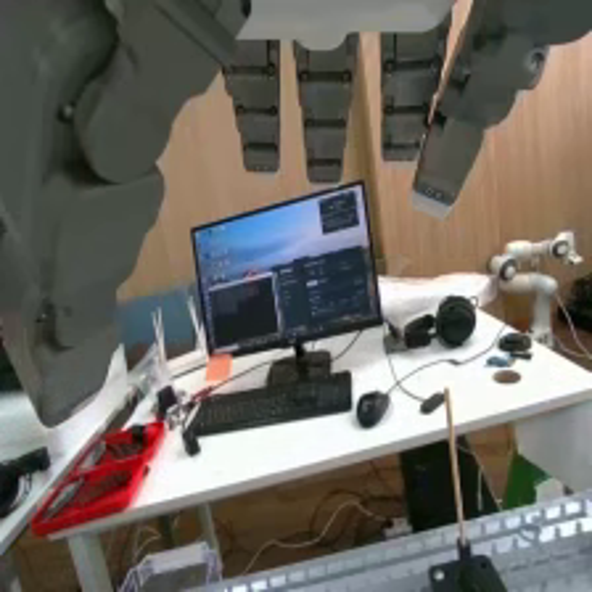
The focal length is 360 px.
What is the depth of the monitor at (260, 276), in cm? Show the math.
Actual size: about 53.0 cm
Edges: (200, 287), (371, 256)
Apparent size = sqrt((371 - 200)^2 + (287 - 256)^2) = 174 px
Distance from the camera = focal length * actual size / apparent size = 360 * 53.0 / 174 = 109.7 cm
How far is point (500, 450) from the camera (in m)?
1.772
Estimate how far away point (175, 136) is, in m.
2.649
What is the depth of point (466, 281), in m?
1.171
